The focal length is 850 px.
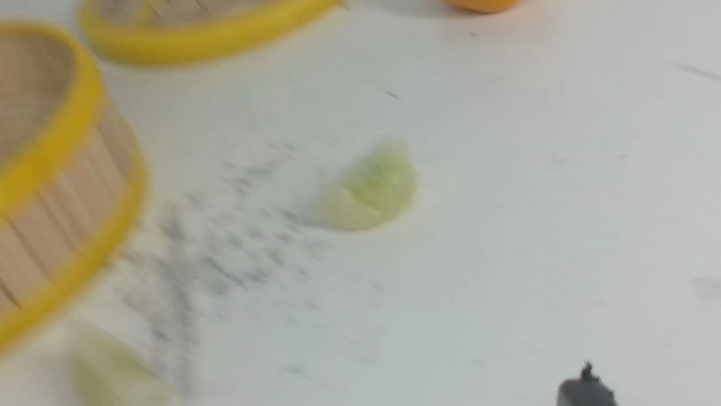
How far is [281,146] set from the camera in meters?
0.463

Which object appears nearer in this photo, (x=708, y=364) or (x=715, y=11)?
(x=708, y=364)

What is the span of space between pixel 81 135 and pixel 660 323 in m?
0.271

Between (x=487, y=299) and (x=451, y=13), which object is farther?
(x=451, y=13)

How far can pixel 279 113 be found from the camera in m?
0.491

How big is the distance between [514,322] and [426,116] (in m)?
0.158

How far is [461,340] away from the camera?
1.057 ft

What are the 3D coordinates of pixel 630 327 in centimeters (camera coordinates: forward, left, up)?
(30.6, -9.7, -4.5)

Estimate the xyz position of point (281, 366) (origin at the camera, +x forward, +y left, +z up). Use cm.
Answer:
(33.7, 3.1, -6.5)

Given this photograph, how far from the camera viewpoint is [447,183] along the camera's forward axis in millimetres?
400

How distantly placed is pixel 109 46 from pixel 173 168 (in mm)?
161

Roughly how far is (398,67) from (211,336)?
211 mm

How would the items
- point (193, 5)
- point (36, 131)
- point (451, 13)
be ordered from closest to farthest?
point (36, 131)
point (451, 13)
point (193, 5)

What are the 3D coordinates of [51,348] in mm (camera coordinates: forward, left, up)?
(384, 141, -66)

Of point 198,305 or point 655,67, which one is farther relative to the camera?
point 655,67

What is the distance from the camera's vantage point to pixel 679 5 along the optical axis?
47.8cm

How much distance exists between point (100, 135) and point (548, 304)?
234mm

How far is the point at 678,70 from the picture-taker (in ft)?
1.398

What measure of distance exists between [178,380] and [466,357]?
12.0cm

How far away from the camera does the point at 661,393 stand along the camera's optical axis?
0.280 m

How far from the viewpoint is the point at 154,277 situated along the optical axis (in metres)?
0.405

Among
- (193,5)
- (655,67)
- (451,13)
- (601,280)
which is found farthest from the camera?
(193,5)

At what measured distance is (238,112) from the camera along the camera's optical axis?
19.88 inches
